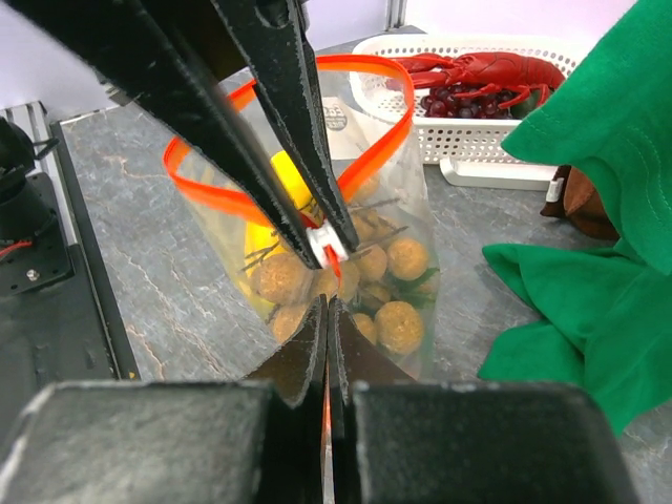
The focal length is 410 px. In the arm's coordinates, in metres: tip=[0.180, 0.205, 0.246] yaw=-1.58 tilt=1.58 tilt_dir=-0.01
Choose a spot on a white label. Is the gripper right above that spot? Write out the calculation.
White label: pixel (553, 193)
Where the gripper would land: (329, 471)
Gap right in the picture: about 0.255 m
Gap up in the picture: about 0.267 m
Picture right, in the arm's axes = (cos(yaw), sin(yaw)) = (cos(-1.58), sin(-1.58)) = (-0.009, -1.000)
Picture up, in the arm's axes = (-sin(yaw), cos(yaw)) = (1.000, -0.009)
Move = gap right * picture right + gap up * picture up = 0.255 * (-0.009, -1.000) + 0.267 * (1.000, -0.009) = (0.265, -0.257) m
Target = tip + move = (0.180, 0.205) + (0.265, -0.257) = (0.445, -0.052) m
Distance to move = sqrt(0.265^2 + (-0.257)^2) = 0.369 m
Lined up (within 0.02 m)? 0.369 >= 0.02, so no
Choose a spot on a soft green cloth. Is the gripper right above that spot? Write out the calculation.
Soft green cloth: pixel (603, 336)
Where the gripper would land: (329, 471)
Gap right in the picture: about 0.213 m
Gap up in the picture: about 0.075 m
Picture right, in the arm's axes = (cos(yaw), sin(yaw)) = (cos(-1.58), sin(-1.58)) = (-0.009, -1.000)
Picture up, in the arm's axes = (-sin(yaw), cos(yaw)) = (1.000, -0.009)
Move = gap right * picture right + gap up * picture up = 0.213 * (-0.009, -1.000) + 0.075 * (1.000, -0.009) = (0.073, -0.214) m
Target = tip + move = (0.180, 0.205) + (0.073, -0.214) = (0.253, -0.009) m
Distance to move = sqrt(0.073^2 + (-0.214)^2) = 0.226 m
Lined up (within 0.02 m)? 0.226 >= 0.02, so no
